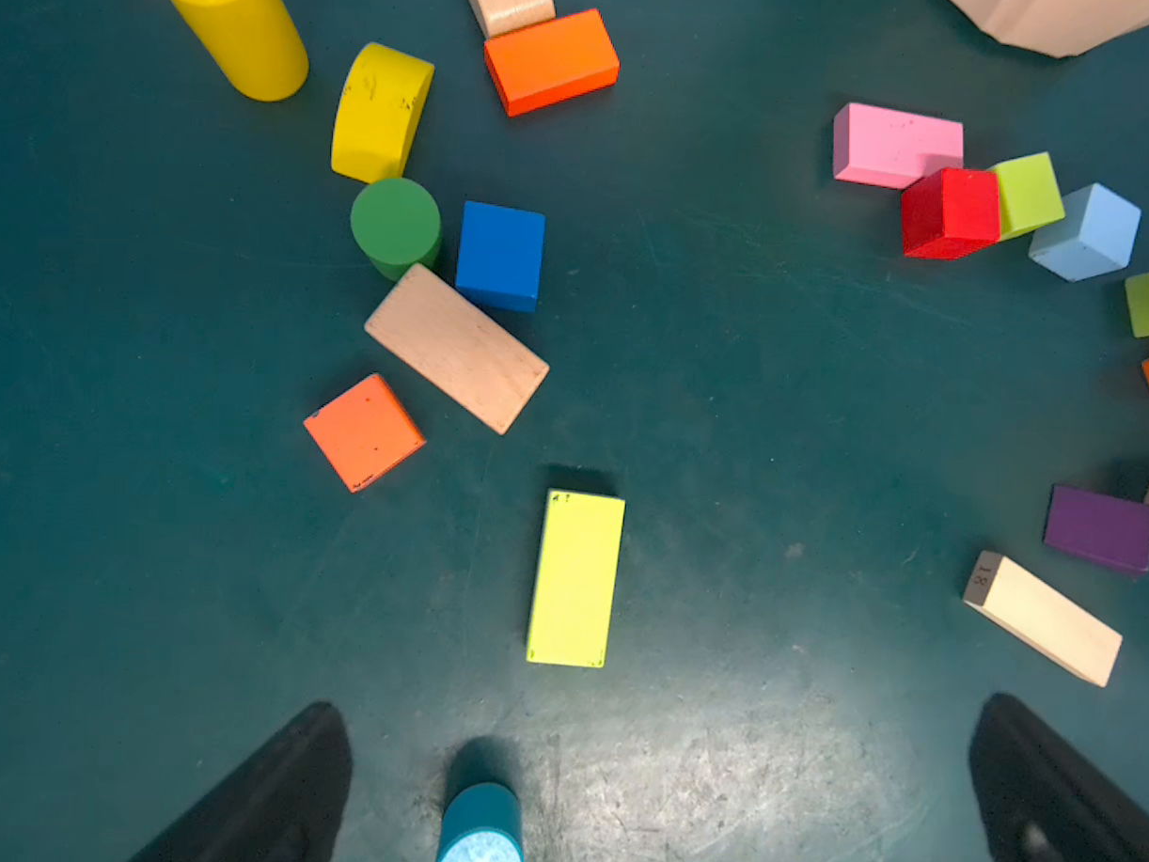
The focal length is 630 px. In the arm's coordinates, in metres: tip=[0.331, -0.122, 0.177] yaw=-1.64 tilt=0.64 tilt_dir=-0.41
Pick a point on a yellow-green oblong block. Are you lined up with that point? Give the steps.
Yellow-green oblong block: at (578, 579)
Where the gripper would land if lowered straight down: (560, 553)
Gap right in the picture: about 0.007 m
Gap up in the picture: about -0.010 m
Picture right, in the arm's axes = (cos(yaw), sin(yaw)) = (cos(-1.64), sin(-1.64)) = (-0.069, -0.998)
Picture up, in the arm's axes = (-sin(yaw), cos(yaw)) = (0.998, -0.069)
Move = gap right * picture right + gap up * picture up = 0.007 * (-0.069, -0.998) + (-0.010) * (0.998, -0.069) = (-0.010, -0.006) m
Goal = tip + move = (0.331, -0.122) + (-0.010, -0.006) = (0.321, -0.128) m
Distance to move = sqrt((-0.010)^2 + (-0.006)^2) = 0.012 m
Lined up (within 0.02 m)? 0.012 < 0.02, so yes
